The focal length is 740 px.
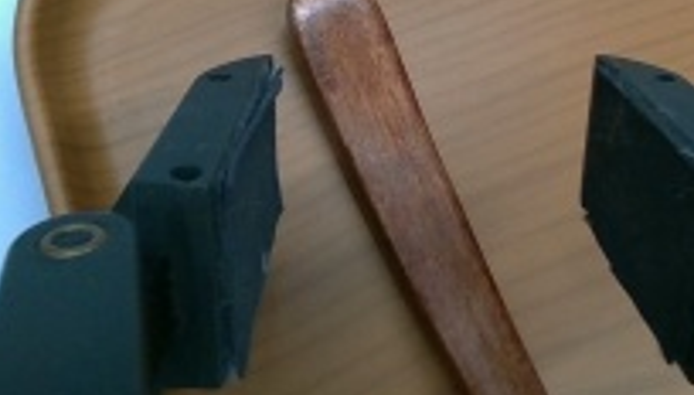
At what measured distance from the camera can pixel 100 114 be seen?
0.385 feet

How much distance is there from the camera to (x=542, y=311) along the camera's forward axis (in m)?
0.122

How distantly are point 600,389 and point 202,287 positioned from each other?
0.073 meters

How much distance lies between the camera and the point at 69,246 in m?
0.073

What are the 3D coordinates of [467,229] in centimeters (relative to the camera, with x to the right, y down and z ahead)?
(2.0, 0.5, 12.0)

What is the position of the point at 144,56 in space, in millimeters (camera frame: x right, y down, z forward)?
(-33, -23, 121)

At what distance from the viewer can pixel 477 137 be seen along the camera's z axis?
0.128 m

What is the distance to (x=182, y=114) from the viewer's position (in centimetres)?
8.8

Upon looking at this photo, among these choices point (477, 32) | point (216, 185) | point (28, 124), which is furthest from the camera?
point (477, 32)

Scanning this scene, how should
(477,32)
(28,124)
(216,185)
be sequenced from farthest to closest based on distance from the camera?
1. (477,32)
2. (28,124)
3. (216,185)

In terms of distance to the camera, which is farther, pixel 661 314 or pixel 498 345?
pixel 498 345

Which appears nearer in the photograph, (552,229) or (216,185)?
(216,185)

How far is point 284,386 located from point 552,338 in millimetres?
44

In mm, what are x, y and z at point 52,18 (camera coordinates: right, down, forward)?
(-46, -28, 115)

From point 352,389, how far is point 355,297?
1.3 cm

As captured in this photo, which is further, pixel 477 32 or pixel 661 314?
pixel 477 32

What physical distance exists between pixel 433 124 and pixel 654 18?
0.177 ft

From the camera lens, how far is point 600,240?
0.335 ft

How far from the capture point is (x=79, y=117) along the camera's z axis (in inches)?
4.57

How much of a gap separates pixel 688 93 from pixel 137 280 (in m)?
0.068

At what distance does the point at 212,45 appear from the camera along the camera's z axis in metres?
0.123

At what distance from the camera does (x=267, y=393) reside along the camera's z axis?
0.111 meters

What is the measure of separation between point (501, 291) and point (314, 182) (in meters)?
0.035
